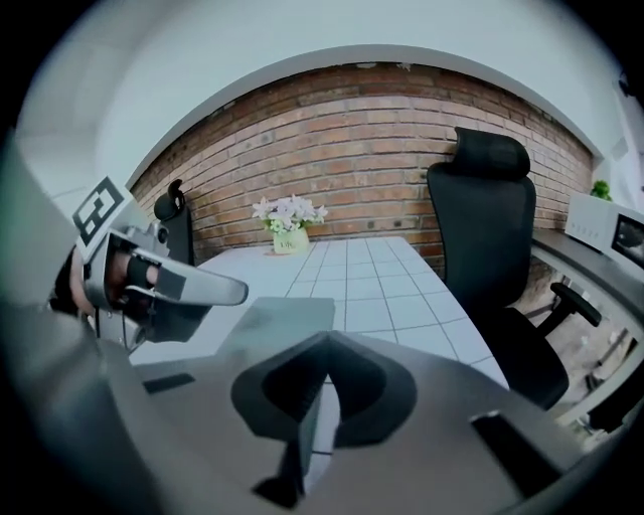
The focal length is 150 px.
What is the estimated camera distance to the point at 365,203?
1.861 ft

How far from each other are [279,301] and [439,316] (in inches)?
10.66

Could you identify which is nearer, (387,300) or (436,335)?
(436,335)

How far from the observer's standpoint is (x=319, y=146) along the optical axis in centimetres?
50.6

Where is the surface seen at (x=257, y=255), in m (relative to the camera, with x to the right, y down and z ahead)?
(-0.264, 0.003, 0.535)

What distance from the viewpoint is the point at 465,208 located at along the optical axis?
1.279 ft

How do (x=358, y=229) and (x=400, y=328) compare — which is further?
(x=358, y=229)

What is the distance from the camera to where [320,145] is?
0.504 metres

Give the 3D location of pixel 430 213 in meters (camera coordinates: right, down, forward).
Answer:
(0.417, -0.169, 0.535)

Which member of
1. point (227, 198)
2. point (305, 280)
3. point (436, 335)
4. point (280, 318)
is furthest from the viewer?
point (227, 198)

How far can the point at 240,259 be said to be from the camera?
52.8cm

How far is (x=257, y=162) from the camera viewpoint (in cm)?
55.7

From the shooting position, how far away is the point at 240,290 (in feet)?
0.393

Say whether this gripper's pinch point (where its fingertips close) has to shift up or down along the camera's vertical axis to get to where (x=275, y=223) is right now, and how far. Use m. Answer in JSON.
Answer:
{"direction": "up", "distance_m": 0.145}

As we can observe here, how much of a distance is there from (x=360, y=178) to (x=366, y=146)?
0.411ft

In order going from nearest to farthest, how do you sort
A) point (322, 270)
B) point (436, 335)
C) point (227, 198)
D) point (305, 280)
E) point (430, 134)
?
1. point (436, 335)
2. point (305, 280)
3. point (322, 270)
4. point (430, 134)
5. point (227, 198)

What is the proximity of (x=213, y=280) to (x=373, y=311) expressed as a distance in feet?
0.696

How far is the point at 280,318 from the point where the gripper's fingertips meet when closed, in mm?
149

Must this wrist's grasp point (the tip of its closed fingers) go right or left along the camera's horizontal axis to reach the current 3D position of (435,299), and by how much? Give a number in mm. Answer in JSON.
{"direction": "right", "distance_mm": 186}

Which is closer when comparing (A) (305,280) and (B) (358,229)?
(A) (305,280)

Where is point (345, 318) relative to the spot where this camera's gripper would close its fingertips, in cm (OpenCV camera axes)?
(3.4, 4.2, 11.1)

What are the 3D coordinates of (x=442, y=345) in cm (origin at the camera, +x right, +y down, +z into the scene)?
(13.9, 11.0, 14.1)

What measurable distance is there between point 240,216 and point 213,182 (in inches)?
9.53

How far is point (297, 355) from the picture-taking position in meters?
0.076

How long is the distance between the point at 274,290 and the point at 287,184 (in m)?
0.458

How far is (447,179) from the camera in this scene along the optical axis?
15.55 inches

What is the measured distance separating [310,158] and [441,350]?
25.99 inches
